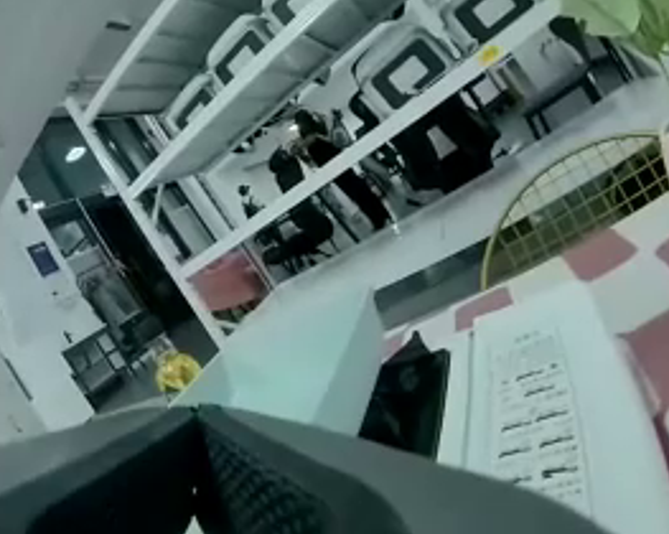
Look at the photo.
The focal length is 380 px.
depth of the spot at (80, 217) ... 14 feet
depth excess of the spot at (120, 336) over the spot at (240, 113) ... 9 feet
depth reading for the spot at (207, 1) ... 4 feet
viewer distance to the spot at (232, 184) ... 18 feet
